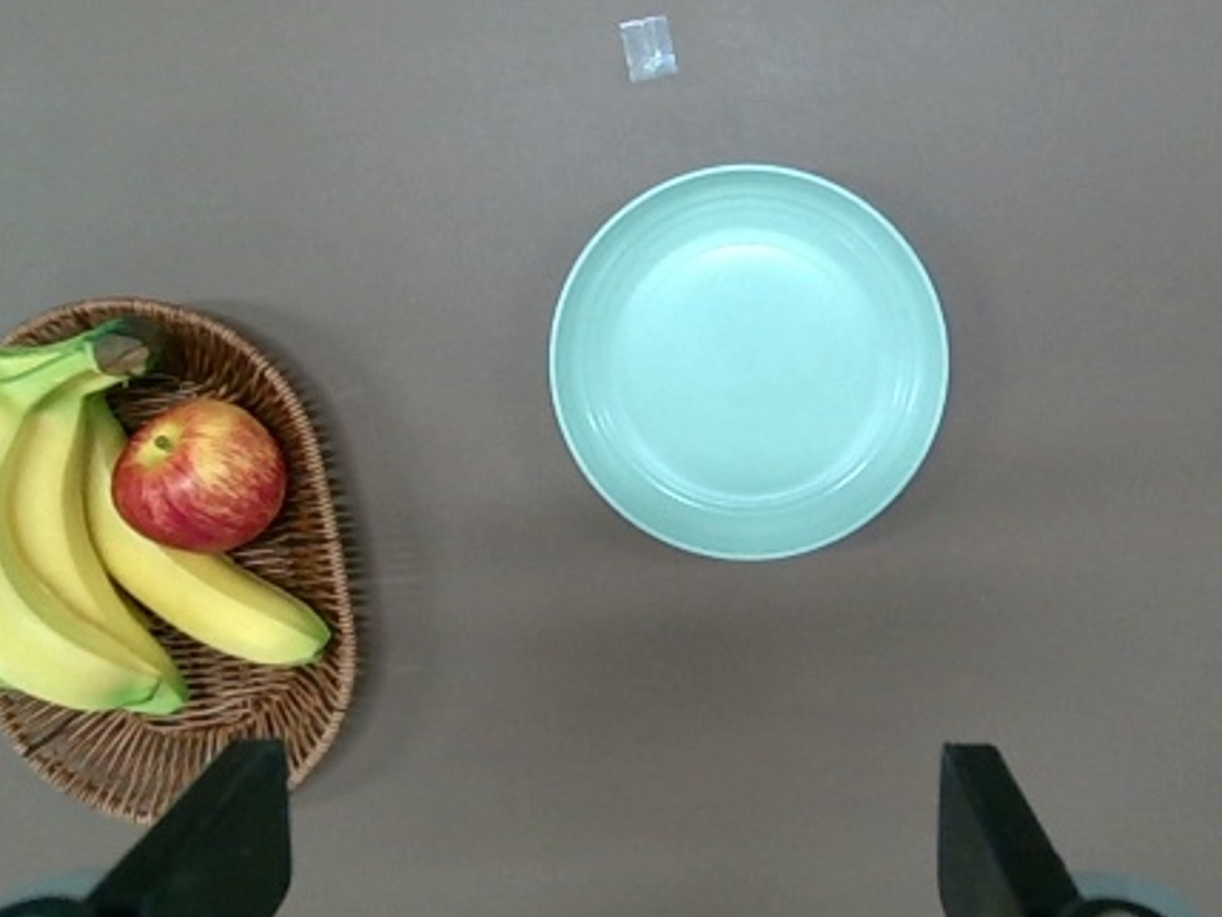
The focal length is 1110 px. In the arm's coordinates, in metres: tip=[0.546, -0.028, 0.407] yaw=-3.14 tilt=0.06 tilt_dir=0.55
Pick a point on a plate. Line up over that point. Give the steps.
Plate: at (750, 348)
Going straight down, the gripper lands at: (709, 373)
Error right in the picture ≈ 0.021 m
Error up in the picture ≈ 0.012 m
Picture right, in the arm's axes = (cos(yaw), sin(yaw)) = (cos(-3.14), sin(-3.14)) = (-1.000, -0.002)
Picture up, in the arm's axes = (-sin(yaw), cos(yaw)) = (0.002, -1.000)
Move = error right * picture right + error up * picture up = 0.021 * (-1.000, -0.002) + 0.012 * (0.002, -1.000) = (-0.021, -0.012) m
New position = tip + move = (0.546, -0.028) + (-0.021, -0.012) = (0.525, -0.040) m
Distance to move = sqrt((-0.021)^2 + (-0.012)^2) = 0.024 m
Lined up before moving (within 0.02 m)? 0.024 >= 0.02, so no
